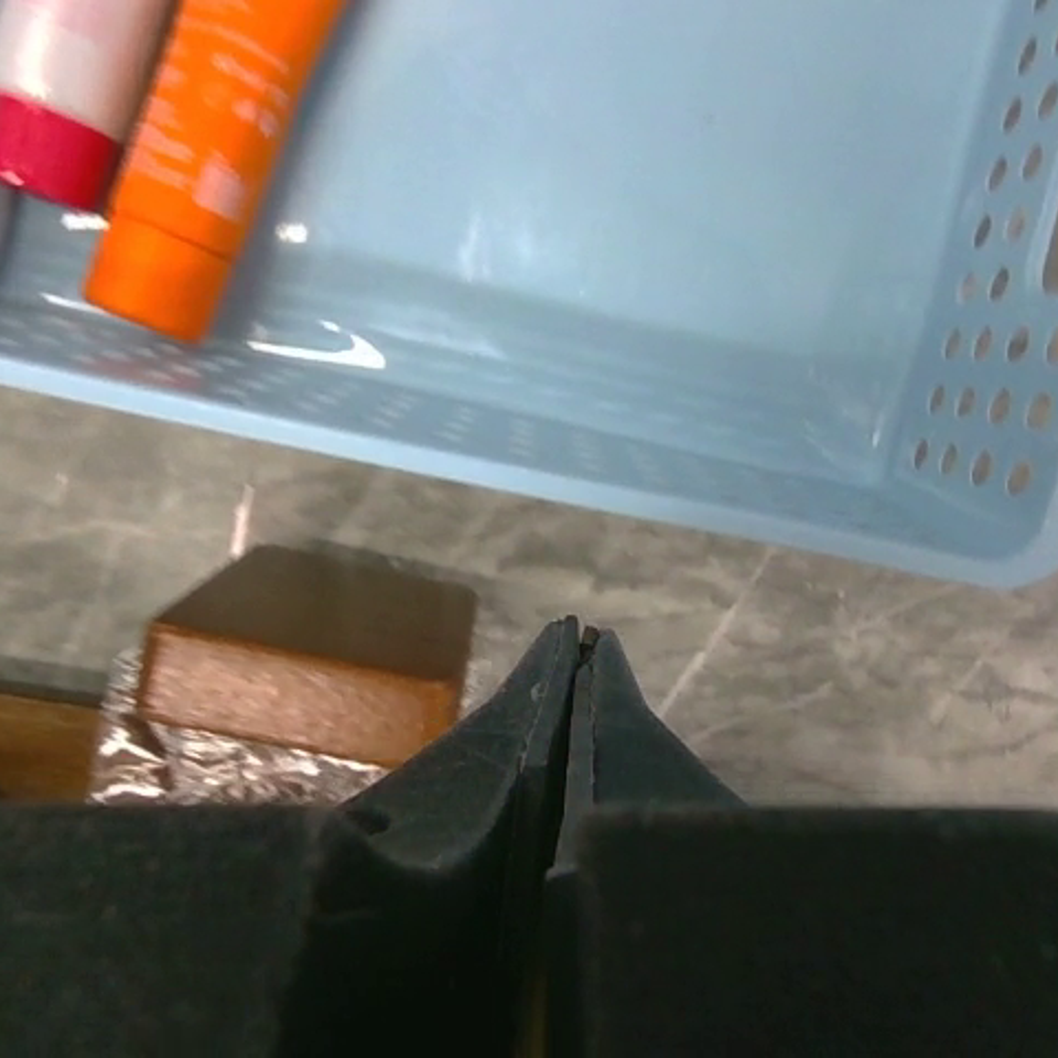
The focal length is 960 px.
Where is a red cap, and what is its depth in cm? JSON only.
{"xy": [49, 155], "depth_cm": 21.8}
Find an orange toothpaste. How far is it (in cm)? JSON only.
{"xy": [243, 45], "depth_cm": 21.8}
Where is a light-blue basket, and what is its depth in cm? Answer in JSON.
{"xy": [640, 285], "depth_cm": 26.1}
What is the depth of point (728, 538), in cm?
27.9
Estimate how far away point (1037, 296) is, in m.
0.217
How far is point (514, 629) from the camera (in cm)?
27.7
